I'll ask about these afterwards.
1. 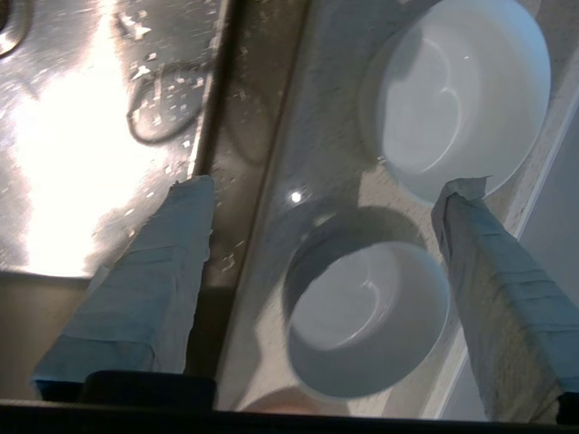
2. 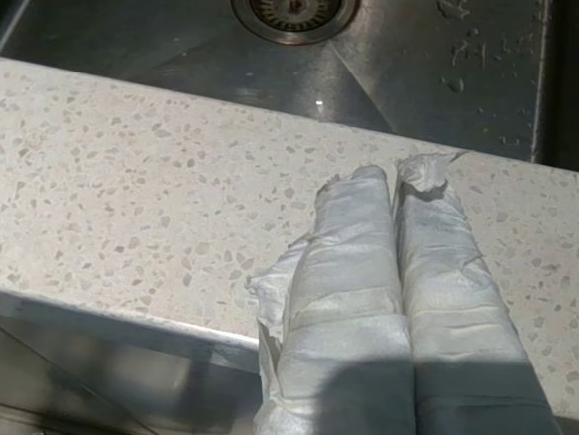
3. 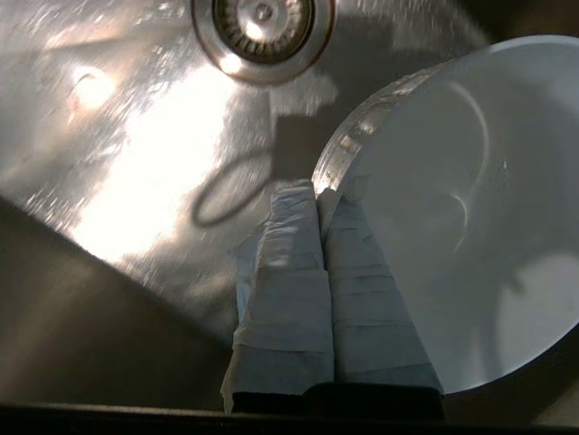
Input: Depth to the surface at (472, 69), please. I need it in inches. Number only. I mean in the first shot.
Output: 11.2
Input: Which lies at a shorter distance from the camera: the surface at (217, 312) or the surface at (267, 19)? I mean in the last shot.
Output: surface at (267, 19)
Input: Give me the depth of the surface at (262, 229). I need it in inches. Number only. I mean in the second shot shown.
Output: 9.5
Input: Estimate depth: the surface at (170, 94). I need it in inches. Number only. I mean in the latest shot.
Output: 13.2
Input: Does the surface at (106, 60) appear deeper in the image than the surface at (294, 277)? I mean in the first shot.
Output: yes
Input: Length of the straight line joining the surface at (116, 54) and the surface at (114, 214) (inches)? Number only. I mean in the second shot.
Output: 14.5
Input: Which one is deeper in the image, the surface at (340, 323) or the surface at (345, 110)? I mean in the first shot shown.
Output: surface at (340, 323)
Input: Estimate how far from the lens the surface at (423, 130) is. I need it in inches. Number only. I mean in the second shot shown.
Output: 20.5
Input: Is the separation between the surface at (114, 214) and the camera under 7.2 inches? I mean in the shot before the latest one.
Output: no
